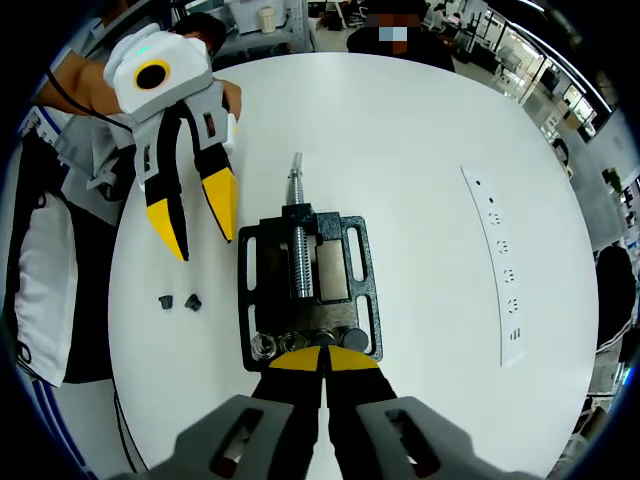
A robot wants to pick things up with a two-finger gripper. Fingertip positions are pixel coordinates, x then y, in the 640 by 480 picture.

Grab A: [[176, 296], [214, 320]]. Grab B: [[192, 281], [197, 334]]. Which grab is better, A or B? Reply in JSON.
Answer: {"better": "A", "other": "blocked"}

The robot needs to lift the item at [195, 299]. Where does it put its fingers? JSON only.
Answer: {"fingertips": [[185, 295], [206, 313]]}

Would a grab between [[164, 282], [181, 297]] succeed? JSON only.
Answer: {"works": false, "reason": "misses"}

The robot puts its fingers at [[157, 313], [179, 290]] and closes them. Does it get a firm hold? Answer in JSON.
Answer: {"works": true}

